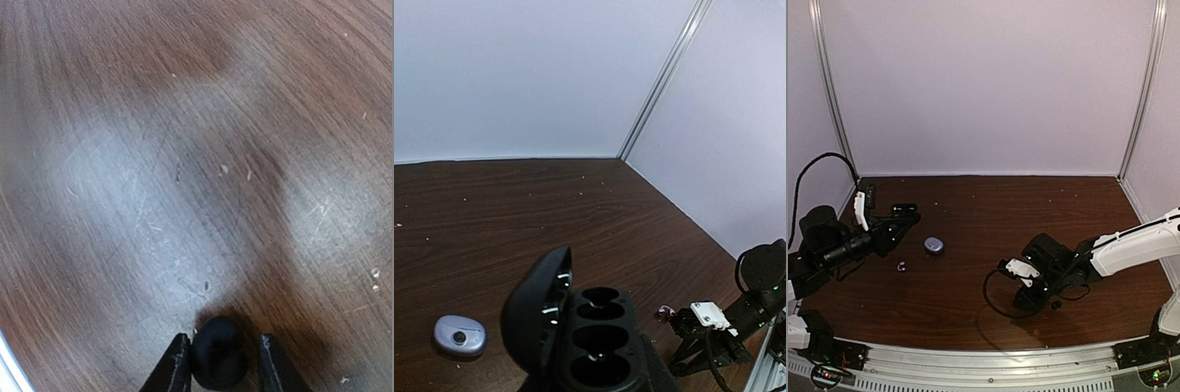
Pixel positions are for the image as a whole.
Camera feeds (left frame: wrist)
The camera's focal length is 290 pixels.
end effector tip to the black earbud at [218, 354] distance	3 mm
